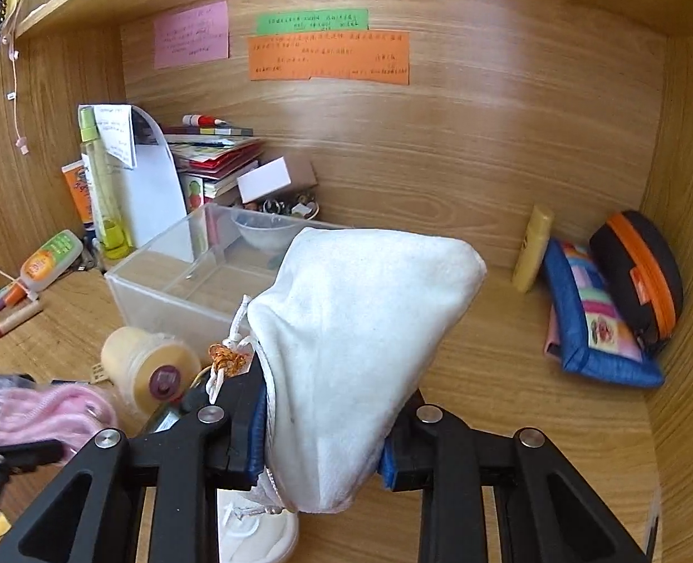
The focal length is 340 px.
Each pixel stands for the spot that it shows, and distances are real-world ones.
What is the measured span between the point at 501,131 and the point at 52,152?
1.981 ft

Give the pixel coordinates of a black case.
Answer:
[639,273]

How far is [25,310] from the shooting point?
11.17 inches

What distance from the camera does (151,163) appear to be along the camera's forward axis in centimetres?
34.4

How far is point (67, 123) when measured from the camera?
13.71 inches

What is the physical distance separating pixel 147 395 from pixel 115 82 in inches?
20.44

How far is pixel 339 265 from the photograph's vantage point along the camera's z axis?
10.7 cm

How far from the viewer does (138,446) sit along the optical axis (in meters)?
0.065

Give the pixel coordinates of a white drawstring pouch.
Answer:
(355,340)

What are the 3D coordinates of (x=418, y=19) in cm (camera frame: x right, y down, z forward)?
(8.6, -28.1, 28.9)

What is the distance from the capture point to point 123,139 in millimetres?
283

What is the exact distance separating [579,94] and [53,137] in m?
0.690

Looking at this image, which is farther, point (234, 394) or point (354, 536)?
point (354, 536)

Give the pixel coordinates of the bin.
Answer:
(166, 285)

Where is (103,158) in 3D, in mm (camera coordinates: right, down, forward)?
(-309, -156, 341)

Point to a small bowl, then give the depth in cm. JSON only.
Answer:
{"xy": [266, 232], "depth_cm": 37.7}

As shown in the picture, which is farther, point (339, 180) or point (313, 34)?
point (339, 180)

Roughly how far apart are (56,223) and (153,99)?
25.2 centimetres

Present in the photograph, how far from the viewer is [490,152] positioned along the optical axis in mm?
352

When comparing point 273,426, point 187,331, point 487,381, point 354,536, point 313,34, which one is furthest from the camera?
point 313,34

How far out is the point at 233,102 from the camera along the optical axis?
40.8 cm

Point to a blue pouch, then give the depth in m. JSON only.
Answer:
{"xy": [594, 312], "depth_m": 0.250}
